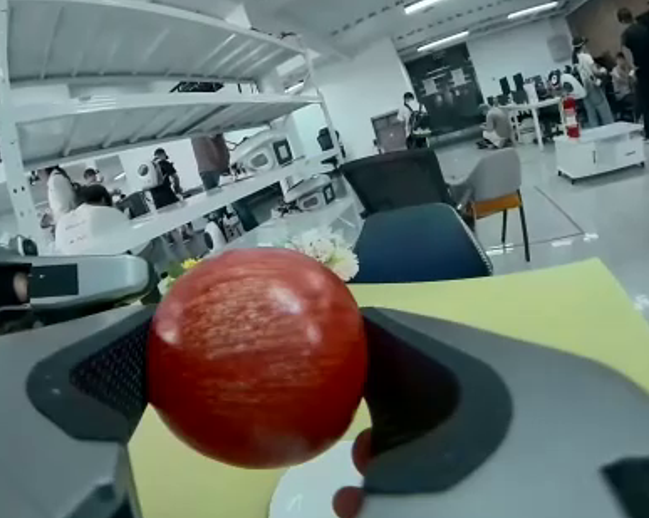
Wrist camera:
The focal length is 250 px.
Please tell me the depth of the apple seen at (259,352) as seen from the camera. Answer in m. Answer in a sentence. The apple seen at (259,352) is at a depth of 0.07 m.
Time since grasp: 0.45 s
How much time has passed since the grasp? It has been 0.45 s since the grasp.
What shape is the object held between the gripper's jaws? Round, like a ball
Work out how far the surface at (279,150) is from the camera's viewpoint. Answer in m. Answer in a sentence. The depth at the surface at (279,150) is 1.44 m.
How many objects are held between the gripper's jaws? One
The surface at (272,233) is it farther from camera than the surface at (386,198)? yes
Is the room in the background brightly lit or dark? Brightly lit
